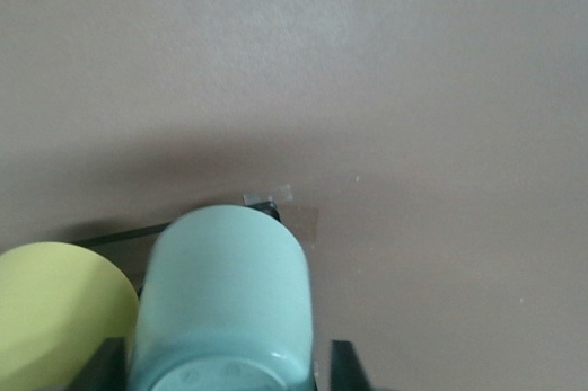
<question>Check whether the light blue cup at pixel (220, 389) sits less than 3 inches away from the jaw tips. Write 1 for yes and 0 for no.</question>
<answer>1</answer>
